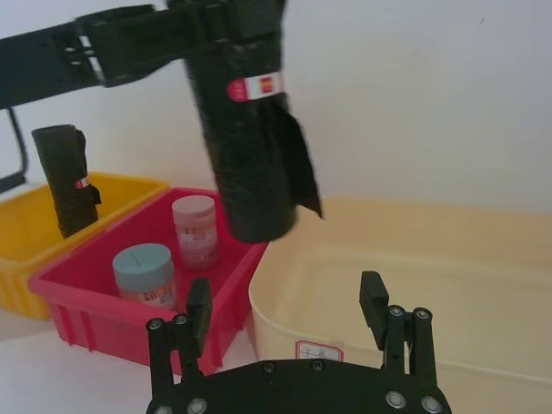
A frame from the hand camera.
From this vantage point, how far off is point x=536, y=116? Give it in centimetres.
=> 40.7
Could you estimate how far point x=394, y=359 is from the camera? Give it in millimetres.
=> 128
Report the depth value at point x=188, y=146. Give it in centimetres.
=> 55.1
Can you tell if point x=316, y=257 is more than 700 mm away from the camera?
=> no
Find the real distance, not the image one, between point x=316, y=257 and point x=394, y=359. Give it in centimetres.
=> 33.9
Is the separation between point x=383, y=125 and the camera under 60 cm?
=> yes
